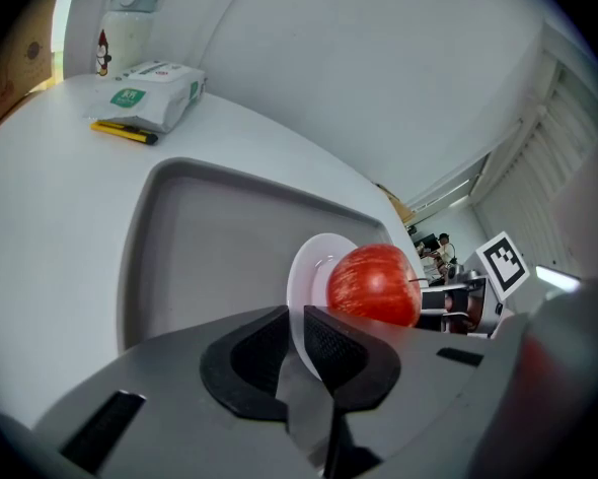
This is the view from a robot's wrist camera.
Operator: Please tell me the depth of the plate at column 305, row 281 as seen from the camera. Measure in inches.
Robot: 5.3 inches.
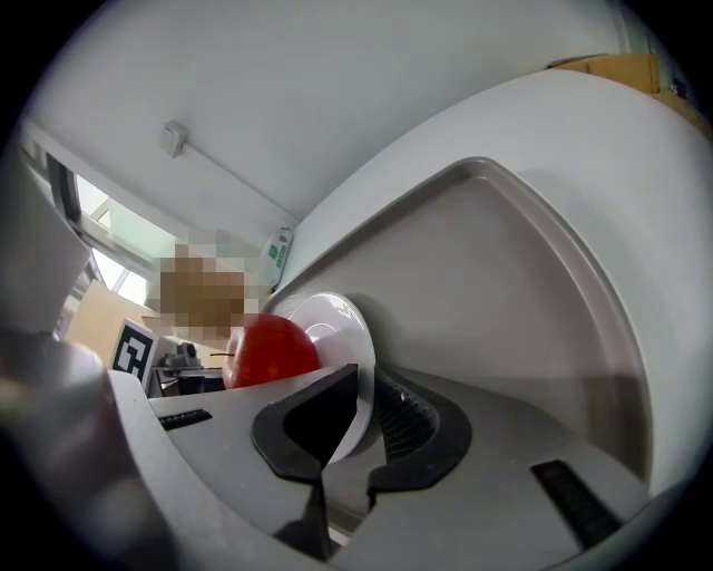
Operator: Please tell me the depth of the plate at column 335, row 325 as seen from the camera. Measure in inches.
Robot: 5.8 inches.
